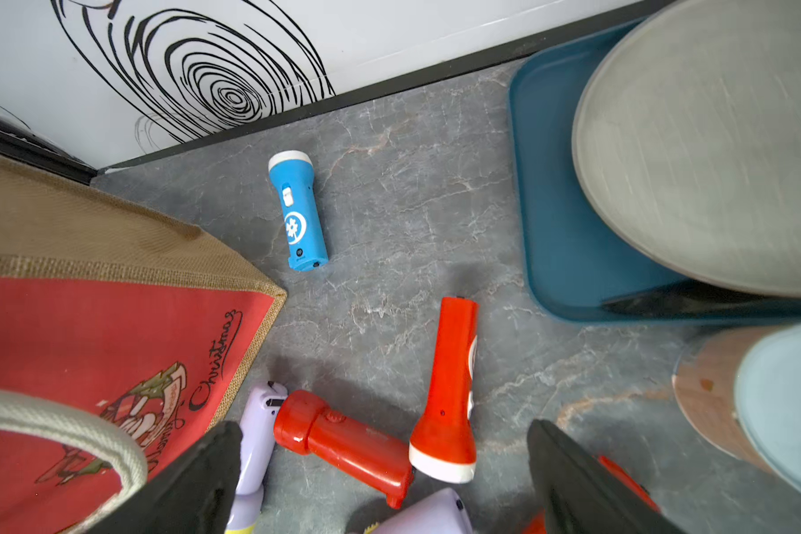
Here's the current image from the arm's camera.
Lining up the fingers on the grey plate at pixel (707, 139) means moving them 219 mm right and 69 mm up.
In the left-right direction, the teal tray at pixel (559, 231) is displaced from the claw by 135 mm right.
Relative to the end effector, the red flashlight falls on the right.
